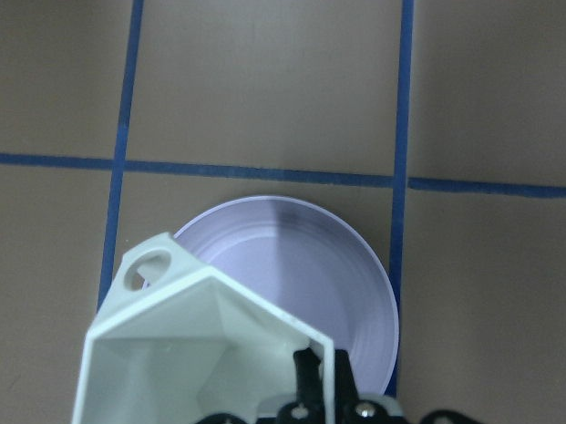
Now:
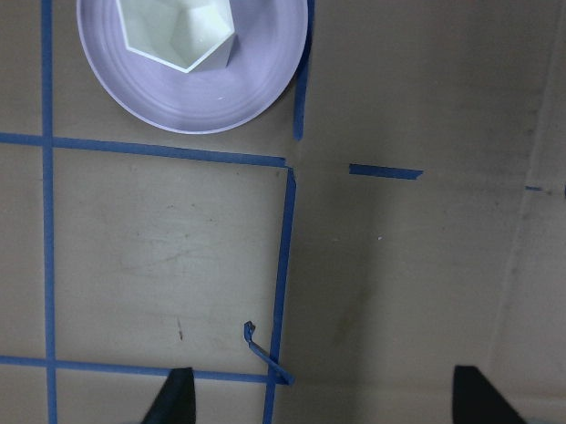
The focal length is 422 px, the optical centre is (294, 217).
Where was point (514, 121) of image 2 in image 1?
out of view
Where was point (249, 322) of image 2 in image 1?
out of view
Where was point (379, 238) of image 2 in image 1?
out of view
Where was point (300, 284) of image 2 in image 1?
out of view
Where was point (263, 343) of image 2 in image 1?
out of view
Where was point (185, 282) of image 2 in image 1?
out of view
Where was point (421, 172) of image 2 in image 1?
out of view
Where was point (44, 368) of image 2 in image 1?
out of view
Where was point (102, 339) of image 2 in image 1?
out of view
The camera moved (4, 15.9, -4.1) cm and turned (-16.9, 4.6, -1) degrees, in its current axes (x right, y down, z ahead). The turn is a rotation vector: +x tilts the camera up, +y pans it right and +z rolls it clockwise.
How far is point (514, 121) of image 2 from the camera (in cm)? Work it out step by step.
Same point in image 1: out of view, so can't triangulate
Estimated depth ≈ 41.6 cm
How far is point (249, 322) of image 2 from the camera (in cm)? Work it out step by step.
Same point in image 1: out of view, so can't triangulate
Estimated depth ≈ 45.3 cm
